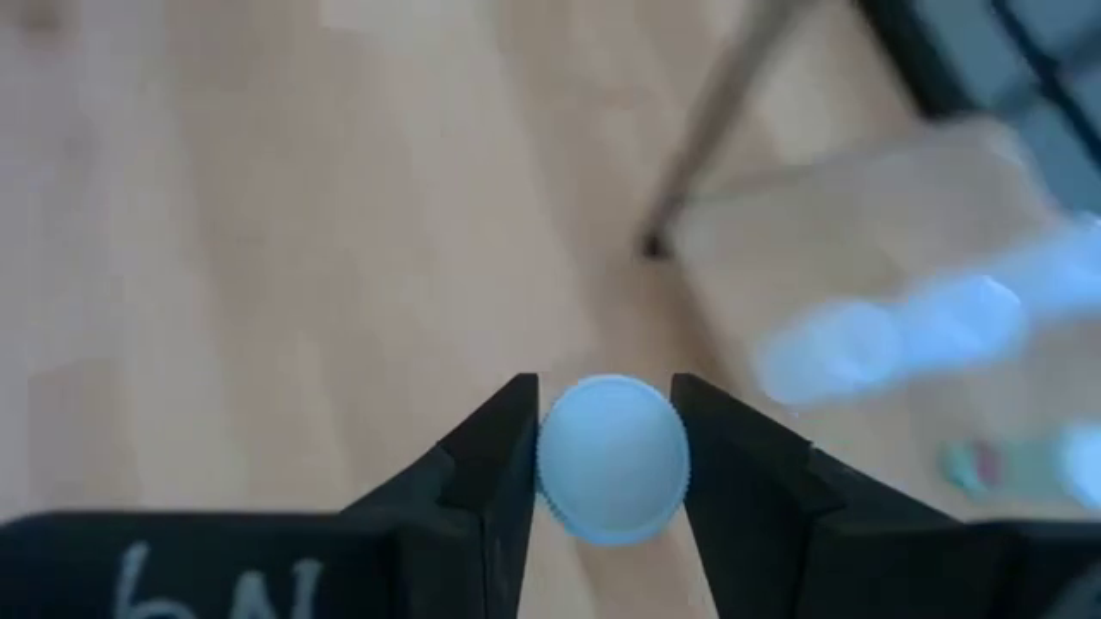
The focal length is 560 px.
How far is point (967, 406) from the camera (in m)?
0.250
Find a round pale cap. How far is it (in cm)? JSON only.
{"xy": [613, 459], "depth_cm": 9.1}
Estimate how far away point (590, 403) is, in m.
0.094
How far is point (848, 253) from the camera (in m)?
0.269
